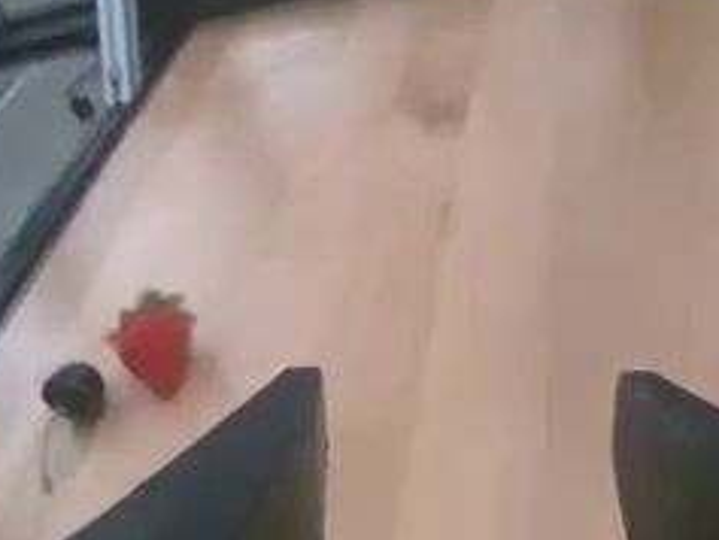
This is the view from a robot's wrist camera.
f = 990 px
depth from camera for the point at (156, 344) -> approx. 41.0 cm
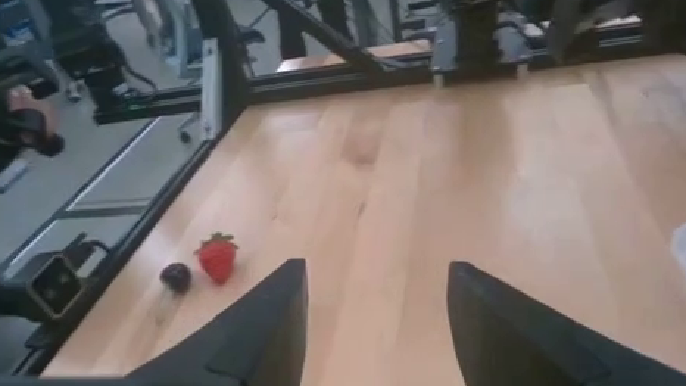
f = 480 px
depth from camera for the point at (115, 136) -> approx. 359.2 cm
